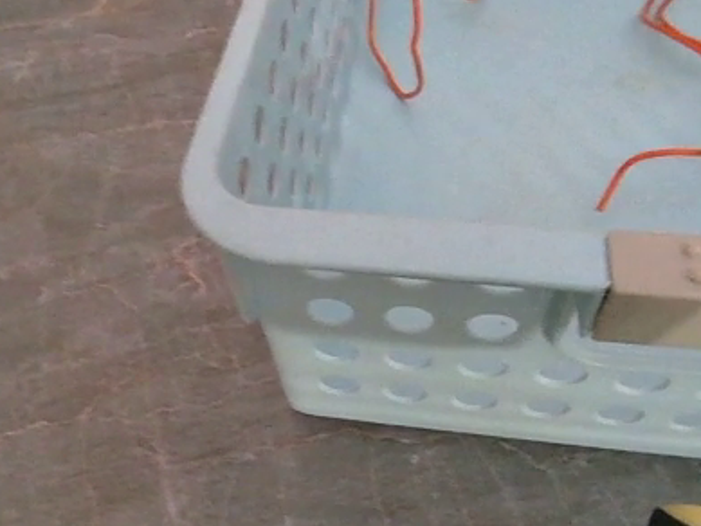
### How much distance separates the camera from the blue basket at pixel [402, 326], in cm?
12.9 cm

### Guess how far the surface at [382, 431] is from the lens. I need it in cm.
17.6 cm

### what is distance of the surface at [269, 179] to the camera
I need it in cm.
15.2 cm

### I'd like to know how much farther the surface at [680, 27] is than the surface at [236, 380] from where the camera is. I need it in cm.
7.9 cm

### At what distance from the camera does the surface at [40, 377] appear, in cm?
18.9 cm

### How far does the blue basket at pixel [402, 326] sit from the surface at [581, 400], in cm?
4.4 cm

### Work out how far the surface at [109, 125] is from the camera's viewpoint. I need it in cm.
25.3 cm

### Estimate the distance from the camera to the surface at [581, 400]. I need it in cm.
14.6 cm

